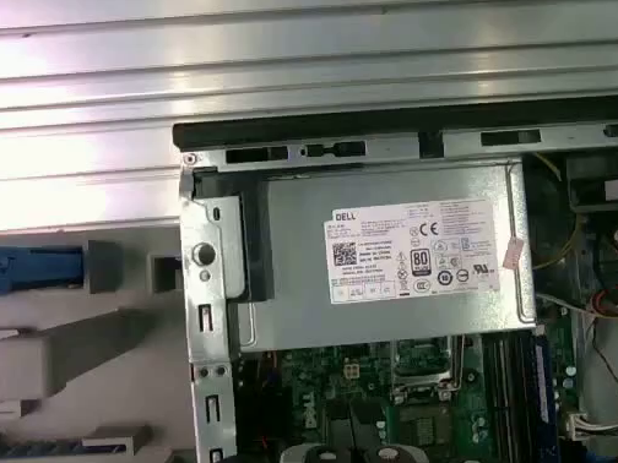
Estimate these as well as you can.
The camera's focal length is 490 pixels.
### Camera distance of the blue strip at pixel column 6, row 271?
0.251 metres

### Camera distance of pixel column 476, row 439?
0.353 metres

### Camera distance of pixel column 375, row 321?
0.218 metres

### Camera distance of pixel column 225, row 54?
0.388 metres

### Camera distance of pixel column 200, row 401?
0.202 metres

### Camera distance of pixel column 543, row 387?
0.332 metres

